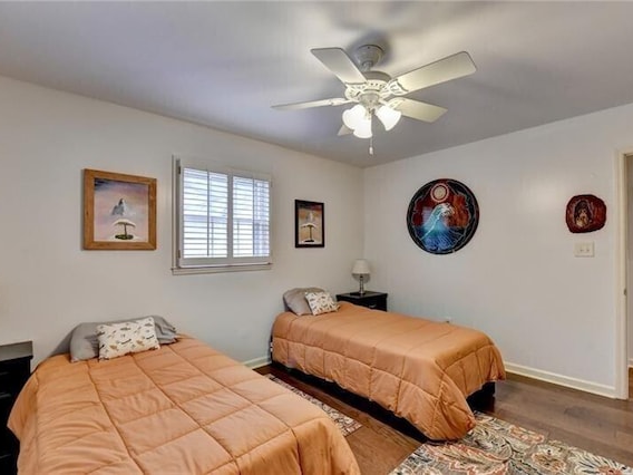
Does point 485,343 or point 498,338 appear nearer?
point 485,343

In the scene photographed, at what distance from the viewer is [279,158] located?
400 cm

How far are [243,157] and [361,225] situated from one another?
2.16 meters

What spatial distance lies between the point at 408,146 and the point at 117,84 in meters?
3.00

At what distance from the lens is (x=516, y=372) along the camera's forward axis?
140 inches

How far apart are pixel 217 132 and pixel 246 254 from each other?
1.30 meters

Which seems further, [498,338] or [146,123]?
[498,338]

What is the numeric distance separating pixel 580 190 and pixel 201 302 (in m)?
3.71

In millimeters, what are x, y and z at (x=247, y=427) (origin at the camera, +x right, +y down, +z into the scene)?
(-305, 842, 1492)

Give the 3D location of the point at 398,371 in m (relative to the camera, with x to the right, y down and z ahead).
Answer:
(0.60, 0.98, 2.51)

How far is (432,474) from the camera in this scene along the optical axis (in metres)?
2.01

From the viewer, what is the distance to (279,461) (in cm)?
140

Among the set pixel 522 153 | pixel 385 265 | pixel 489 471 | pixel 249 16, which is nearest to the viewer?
pixel 249 16

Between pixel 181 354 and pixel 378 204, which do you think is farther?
pixel 378 204

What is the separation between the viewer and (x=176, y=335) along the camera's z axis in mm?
2815

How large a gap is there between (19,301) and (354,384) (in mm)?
2559

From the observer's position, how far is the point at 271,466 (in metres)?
1.37

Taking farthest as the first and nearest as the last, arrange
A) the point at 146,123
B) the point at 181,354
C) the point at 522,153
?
the point at 522,153
the point at 146,123
the point at 181,354

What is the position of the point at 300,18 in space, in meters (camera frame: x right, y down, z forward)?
(-0.08, -1.11, 1.72)

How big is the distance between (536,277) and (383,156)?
221 cm

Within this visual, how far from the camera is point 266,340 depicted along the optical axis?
3.78m

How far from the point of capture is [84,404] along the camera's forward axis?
1.68m

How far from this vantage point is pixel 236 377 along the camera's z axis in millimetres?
2047
